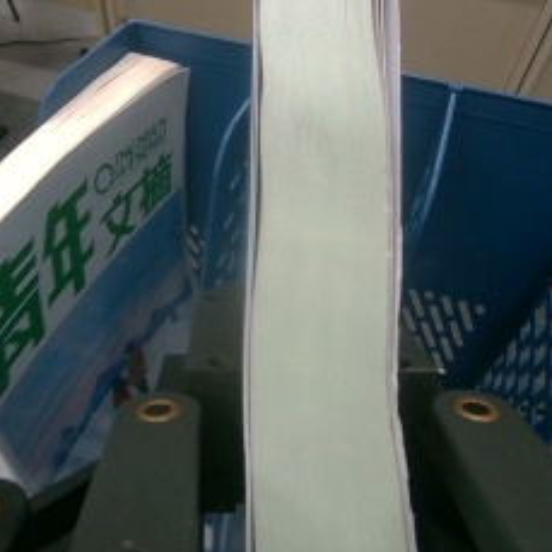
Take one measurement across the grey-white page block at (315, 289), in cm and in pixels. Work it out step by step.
Physical size ≈ 2.2 cm
Endpoints: (246, 290), (398, 288)
Apparent size = sqrt((398 - 246)^2 + (290 - 288)^2) = 152 px
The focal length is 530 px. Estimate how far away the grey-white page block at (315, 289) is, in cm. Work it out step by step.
Depth = focal length * physical size / apparent size = 530 * 2.2 / 152 = 7.7 cm
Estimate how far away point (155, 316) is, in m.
0.355
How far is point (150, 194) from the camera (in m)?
0.291
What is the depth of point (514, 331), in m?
0.312
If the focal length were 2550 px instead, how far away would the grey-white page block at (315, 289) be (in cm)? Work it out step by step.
Depth = focal length * physical size / apparent size = 2550 * 2.2 / 152 = 36.9 cm
